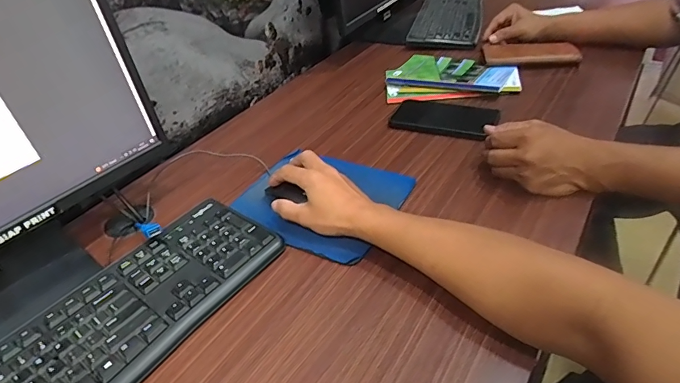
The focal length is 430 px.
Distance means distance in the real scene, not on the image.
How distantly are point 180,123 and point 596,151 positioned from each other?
0.63m

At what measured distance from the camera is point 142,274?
477mm

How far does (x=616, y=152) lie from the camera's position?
0.49 meters

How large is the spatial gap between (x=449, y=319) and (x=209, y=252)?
0.893 ft

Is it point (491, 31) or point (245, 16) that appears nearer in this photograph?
point (245, 16)

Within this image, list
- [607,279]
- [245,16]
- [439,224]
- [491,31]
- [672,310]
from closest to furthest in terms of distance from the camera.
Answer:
[672,310] < [607,279] < [439,224] < [245,16] < [491,31]

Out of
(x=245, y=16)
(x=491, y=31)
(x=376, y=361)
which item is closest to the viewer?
(x=376, y=361)

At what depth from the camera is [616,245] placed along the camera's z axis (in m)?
1.09

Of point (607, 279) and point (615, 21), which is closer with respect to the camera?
point (607, 279)

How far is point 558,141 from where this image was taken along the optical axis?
0.50 m

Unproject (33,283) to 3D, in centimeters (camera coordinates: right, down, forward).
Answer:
(-35.7, 10.7, 50.1)

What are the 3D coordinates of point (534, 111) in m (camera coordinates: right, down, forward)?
(0.315, -0.129, 0.696)

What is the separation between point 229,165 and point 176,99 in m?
0.18

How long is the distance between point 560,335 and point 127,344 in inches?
15.12

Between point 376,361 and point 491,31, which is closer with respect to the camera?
point 376,361

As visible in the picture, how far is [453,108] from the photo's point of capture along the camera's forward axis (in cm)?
70.6

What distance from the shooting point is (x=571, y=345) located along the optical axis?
341mm

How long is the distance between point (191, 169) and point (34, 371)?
1.069 ft

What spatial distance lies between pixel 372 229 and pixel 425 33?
2.124 feet

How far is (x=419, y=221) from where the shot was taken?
0.44 meters

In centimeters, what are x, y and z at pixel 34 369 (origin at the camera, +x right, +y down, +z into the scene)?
(-28.3, 16.4, 39.8)

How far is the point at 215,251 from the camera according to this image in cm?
49.2

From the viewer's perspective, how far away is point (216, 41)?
30.16 inches
